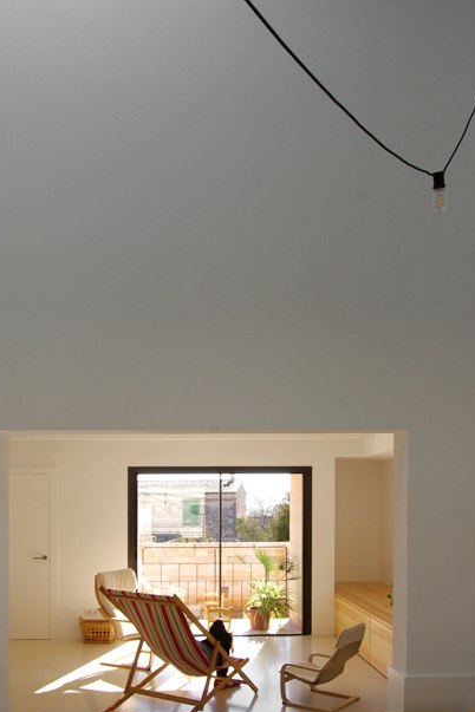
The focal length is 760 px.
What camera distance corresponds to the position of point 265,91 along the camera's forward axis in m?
4.83

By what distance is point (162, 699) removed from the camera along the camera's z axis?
20.8 feet

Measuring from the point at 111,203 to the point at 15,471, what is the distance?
4963 mm

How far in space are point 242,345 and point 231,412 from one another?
16.2 inches

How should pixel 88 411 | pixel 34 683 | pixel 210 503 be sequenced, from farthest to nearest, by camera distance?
pixel 210 503
pixel 34 683
pixel 88 411

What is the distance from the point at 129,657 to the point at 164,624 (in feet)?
8.32

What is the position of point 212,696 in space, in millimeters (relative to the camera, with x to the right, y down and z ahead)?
(-199, 2659, 5797)

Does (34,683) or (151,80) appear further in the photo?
(34,683)

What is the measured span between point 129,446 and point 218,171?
473 centimetres

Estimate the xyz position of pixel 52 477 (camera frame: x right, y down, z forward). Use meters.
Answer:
(-2.14, 1.41, 8.65)

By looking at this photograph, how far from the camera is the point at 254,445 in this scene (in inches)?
350

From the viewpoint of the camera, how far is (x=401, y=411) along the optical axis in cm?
467

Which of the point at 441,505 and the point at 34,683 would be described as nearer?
the point at 441,505

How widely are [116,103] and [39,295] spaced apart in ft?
4.19

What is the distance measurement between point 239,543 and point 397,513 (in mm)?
4832

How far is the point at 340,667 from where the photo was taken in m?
6.14

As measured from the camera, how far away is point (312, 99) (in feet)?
15.9

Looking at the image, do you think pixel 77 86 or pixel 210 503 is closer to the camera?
pixel 77 86

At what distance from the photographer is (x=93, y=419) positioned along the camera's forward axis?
4475mm

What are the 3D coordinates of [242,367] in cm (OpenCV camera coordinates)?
(3, 8, 460)

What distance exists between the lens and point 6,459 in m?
4.70

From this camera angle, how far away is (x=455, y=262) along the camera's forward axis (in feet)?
15.7

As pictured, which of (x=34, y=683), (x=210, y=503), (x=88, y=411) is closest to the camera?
(x=88, y=411)
